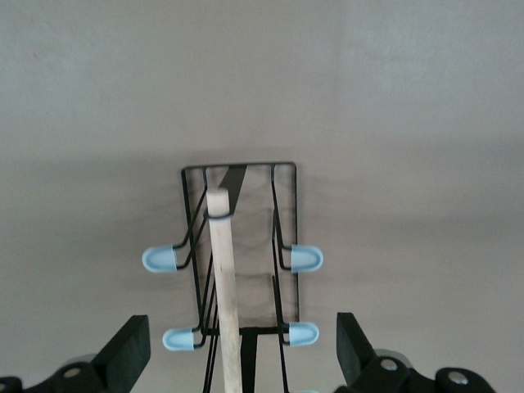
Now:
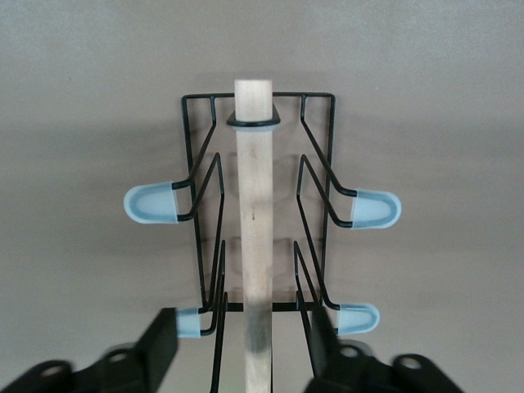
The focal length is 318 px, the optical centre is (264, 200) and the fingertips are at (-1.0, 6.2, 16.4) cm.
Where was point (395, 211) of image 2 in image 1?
[319, 259]
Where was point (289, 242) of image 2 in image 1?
[269, 277]
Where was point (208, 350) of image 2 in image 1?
[200, 359]
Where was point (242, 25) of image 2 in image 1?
[225, 116]
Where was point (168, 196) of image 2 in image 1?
[170, 253]
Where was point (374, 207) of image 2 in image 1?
[304, 257]
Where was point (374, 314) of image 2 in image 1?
[315, 331]
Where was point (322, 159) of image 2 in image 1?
[278, 219]
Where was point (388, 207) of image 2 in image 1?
[314, 257]
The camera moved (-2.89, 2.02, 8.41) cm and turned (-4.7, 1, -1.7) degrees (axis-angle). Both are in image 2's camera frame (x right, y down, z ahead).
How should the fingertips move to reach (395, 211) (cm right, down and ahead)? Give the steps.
Same point in image 1: (319, 259)
Lens distortion: small
Without the rotation = (319, 259) rotated by (4.7, -1, 1.7) degrees = (311, 234)
Parallax in x = 311 - 395 = -84 px
Pixels from centre = 311 - 264 = 47 px
Depth = (focal length × move right - pixels from centre × move ahead) / parallax = (318 × (-2.89) - 47 × 8.41) / (-84) = (-919.02 - 395.27) / (-84) = -1314.29 / (-84) = 15.6 cm
Right of the camera = (x - centre x) × depth / focal length = (395 - 264) × 15.6 / 318 = 6.4 cm
Down from the camera = (y - centre y) × depth / focal length = (211 - 200) × 15.6 / 318 = 0.5 cm
From the fingertips = (right, down, depth) - fingertips = (6.4, 0.5, 15.6) - (-1.0, 6.2, 16.4) = (7.4, -5.7, -0.8) cm
Is that point where the fingertips would close? no
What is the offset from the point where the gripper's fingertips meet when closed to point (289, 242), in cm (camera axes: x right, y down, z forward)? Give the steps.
Same point in image 1: (269, 277)
Lens distortion: small
Without the rotation = (269, 277) rotated by (4.7, -1, 1.7) degrees = (262, 250)
Parallax in x = 262 - 289 = -27 px
Pixels from centre = 262 - 264 = -2 px
Depth = (focal length × move right - pixels from centre × move ahead) / parallax = (318 × (-2.89) - (-2) × 8.41) / (-27) = (-919.02 - (-16.82)) / (-27) = -902.2 / (-27) = 33.4 cm
Right of the camera = (x - centre x) × depth / focal length = (289 - 264) × 33.4 / 318 = 2.6 cm
Down from the camera = (y - centre y) × depth / focal length = (242 - 200) × 33.4 / 318 = 4.4 cm
From the fingertips = (right, down, depth) - fingertips = (2.6, 4.4, 33.4) - (-1.0, 6.2, 16.4) = (3.6, -1.8, 17.0) cm
Is that point where the fingertips would close? no
